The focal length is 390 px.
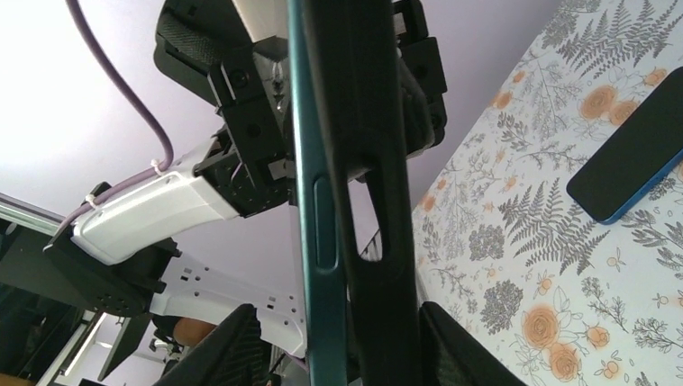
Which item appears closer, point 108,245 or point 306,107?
point 306,107

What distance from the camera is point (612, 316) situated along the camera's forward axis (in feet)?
1.059

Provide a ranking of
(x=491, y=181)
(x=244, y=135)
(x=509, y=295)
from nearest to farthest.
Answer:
1. (x=244, y=135)
2. (x=509, y=295)
3. (x=491, y=181)

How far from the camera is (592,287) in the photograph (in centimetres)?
34.8

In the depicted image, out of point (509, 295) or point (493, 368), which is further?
point (509, 295)

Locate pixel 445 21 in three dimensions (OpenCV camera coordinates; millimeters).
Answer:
(168, -279, 625)

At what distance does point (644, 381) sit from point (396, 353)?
31.9cm

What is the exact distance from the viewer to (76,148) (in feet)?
2.247

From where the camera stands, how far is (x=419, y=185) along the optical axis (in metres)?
0.756

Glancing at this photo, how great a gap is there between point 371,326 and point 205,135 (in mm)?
680

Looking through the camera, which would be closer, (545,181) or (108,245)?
(108,245)

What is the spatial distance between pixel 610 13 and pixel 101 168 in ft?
2.714

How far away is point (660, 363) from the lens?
0.280 metres

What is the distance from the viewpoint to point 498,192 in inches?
20.46

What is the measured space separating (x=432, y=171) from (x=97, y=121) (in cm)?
61.2

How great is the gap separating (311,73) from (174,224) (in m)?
0.321

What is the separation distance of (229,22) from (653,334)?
1.207 ft

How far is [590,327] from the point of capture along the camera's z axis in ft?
1.100

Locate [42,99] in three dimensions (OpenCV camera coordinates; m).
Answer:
(-0.508, -0.159, 0.640)

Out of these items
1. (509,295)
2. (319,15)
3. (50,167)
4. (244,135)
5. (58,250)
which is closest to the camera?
(319,15)

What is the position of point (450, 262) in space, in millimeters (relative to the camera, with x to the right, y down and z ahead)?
(154, 98, 552)

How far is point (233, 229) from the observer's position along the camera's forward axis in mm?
796

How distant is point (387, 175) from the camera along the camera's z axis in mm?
65
